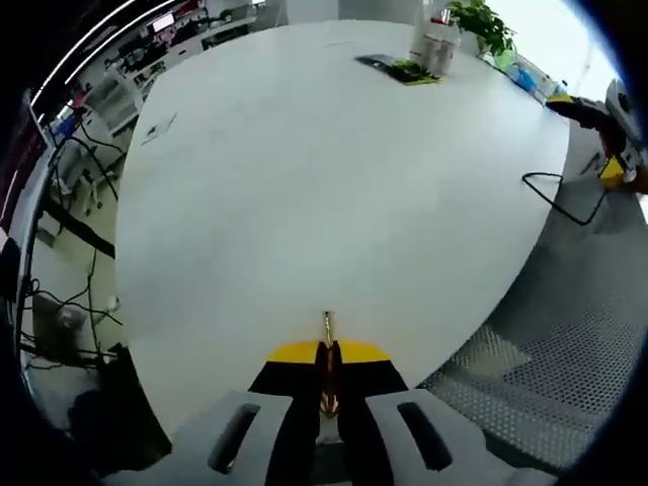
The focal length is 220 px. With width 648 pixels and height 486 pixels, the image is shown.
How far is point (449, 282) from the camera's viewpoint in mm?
143

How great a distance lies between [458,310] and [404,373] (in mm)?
61

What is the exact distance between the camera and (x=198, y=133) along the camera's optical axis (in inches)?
8.71

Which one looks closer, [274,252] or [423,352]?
[423,352]

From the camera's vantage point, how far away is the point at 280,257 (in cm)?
15.3

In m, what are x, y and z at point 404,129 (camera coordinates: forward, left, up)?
(0.210, -0.088, 0.131)

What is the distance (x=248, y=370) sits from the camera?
0.120 m

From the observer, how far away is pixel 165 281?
0.474 ft

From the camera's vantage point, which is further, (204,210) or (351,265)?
(204,210)

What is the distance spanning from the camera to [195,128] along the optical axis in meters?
0.227

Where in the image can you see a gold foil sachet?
(327, 348)

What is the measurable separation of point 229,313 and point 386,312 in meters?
0.110

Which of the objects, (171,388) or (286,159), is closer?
(171,388)

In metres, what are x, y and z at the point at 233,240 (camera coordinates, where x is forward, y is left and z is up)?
(0.159, 0.075, 0.002)

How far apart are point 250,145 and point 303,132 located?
5.8 cm

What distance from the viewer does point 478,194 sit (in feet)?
0.573

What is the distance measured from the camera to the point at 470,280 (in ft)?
0.466

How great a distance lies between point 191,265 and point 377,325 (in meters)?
0.150

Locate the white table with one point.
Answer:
(305, 172)
